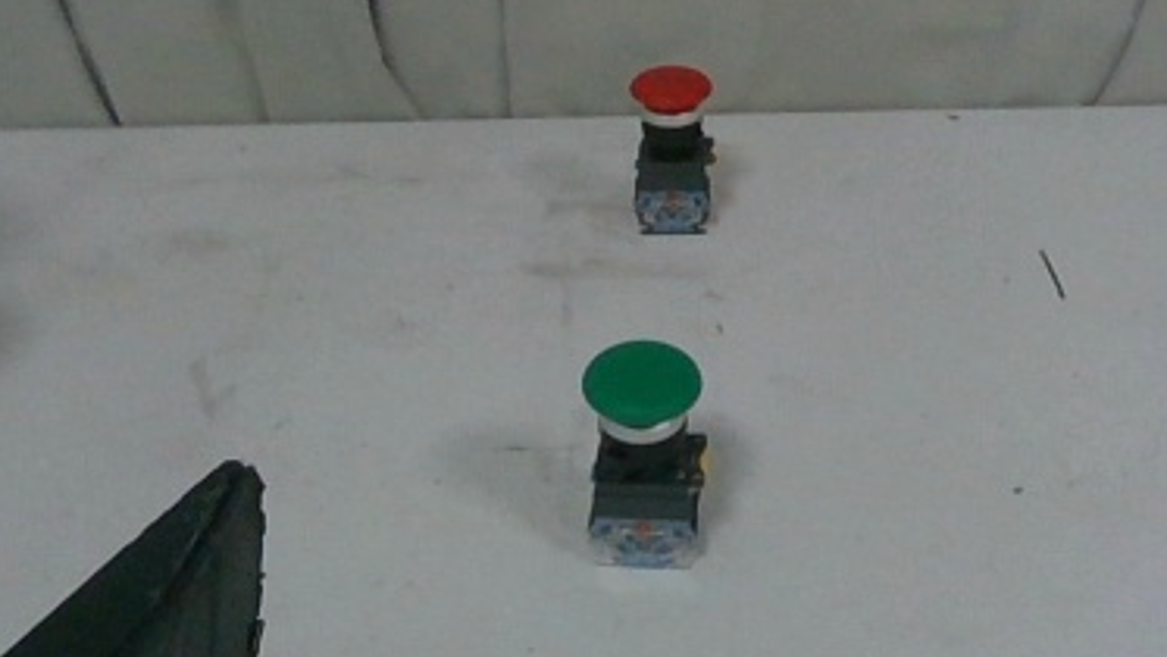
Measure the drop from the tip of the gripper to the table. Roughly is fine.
~0.26 m
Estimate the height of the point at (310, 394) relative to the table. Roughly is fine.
~0.00 m
